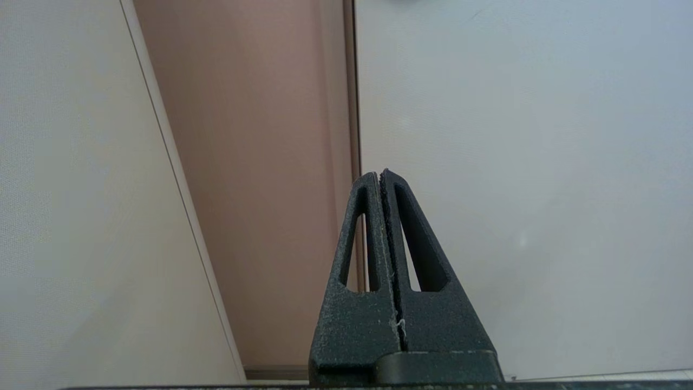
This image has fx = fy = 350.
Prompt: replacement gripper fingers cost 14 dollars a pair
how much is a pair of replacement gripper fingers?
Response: a pair costs 14 dollars.

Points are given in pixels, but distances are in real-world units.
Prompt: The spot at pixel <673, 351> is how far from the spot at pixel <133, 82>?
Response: I get 44.0 in.

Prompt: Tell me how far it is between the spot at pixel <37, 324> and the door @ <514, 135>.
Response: It comes to 23.9 in.

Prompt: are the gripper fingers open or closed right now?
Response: they're closed, with the tips pressed together.

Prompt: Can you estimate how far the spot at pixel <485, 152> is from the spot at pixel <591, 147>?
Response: ~6.3 in

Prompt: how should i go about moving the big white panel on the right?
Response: push or pull it slowly by its edge and avoid scraping the surface with the fingertips.

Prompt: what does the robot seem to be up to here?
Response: probably opening or closing a door

